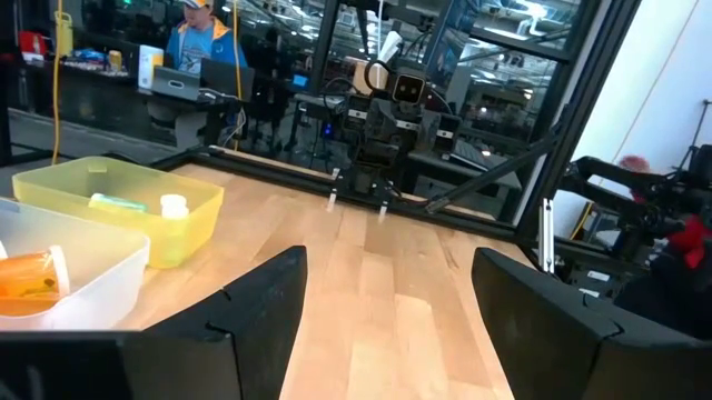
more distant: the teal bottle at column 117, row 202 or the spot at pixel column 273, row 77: spot at pixel column 273, row 77
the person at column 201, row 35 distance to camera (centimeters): 228
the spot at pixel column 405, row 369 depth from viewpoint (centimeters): 34
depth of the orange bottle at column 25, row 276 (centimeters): 29
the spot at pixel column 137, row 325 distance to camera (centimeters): 31
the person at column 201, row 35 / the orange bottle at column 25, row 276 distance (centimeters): 241
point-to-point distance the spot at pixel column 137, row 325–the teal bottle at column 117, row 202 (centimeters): 17
